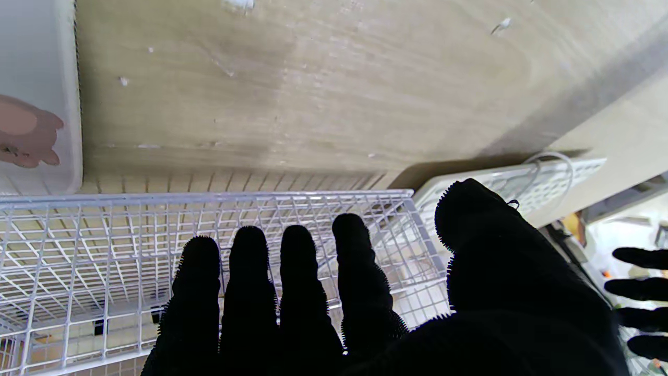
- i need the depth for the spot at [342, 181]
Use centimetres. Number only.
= 25.6
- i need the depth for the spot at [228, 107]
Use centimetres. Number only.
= 14.7
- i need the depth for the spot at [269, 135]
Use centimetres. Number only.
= 17.4
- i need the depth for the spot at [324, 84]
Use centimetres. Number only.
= 15.3
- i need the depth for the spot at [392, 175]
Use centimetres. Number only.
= 27.3
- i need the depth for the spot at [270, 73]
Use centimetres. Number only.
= 13.7
